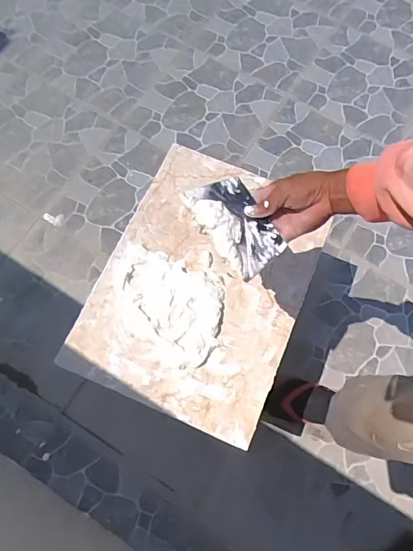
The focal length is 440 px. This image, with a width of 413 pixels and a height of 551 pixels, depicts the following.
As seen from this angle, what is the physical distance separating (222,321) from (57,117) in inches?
35.56

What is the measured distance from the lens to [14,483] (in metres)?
0.947

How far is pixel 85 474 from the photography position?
3.284 ft

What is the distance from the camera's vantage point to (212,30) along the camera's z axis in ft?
4.648

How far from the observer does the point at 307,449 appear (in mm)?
1042

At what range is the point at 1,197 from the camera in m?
1.246

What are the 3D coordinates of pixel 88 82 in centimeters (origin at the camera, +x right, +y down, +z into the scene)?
(-36.4, -59.7, 135.8)

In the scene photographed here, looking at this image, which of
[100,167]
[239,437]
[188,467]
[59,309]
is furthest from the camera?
[100,167]

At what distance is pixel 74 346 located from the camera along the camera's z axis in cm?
76.1

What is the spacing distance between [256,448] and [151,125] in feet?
3.116

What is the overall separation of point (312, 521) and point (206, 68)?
4.268 ft

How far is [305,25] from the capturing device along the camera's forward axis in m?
1.431

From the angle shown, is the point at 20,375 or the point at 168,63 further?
the point at 168,63

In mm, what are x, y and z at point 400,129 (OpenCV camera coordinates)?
(593, -446, 1342)

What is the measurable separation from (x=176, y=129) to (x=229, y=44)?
359 mm

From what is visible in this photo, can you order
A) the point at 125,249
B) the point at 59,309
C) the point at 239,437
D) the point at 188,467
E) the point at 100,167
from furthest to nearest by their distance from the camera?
the point at 100,167, the point at 59,309, the point at 188,467, the point at 125,249, the point at 239,437

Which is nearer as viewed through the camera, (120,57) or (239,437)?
(239,437)

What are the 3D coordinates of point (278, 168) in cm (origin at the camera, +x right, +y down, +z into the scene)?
(20.9, -31.1, 128.2)

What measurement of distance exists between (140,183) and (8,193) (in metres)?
0.374

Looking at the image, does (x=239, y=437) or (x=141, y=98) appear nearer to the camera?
(x=239, y=437)

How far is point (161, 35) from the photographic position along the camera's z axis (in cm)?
140.9

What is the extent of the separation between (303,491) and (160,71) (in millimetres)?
1247

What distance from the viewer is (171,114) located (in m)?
1.324
